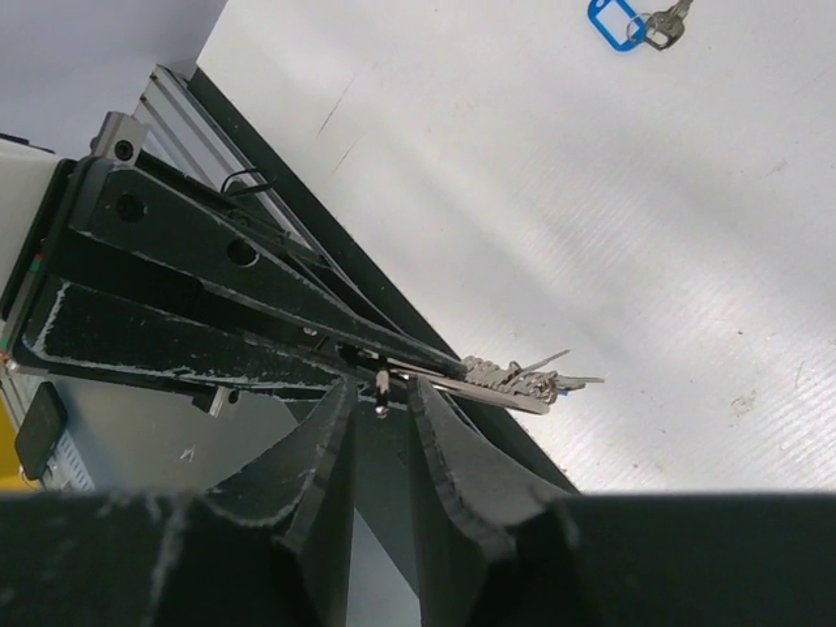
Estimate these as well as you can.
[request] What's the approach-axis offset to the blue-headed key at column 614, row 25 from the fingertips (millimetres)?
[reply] 308 millimetres
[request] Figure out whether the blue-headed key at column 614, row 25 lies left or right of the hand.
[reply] Right
